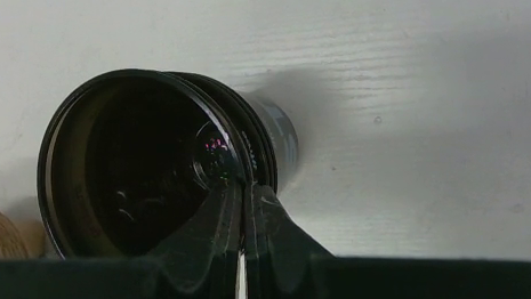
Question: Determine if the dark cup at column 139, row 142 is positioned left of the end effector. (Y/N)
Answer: Y.

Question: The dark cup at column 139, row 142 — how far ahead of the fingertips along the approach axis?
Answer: 3.4 cm.

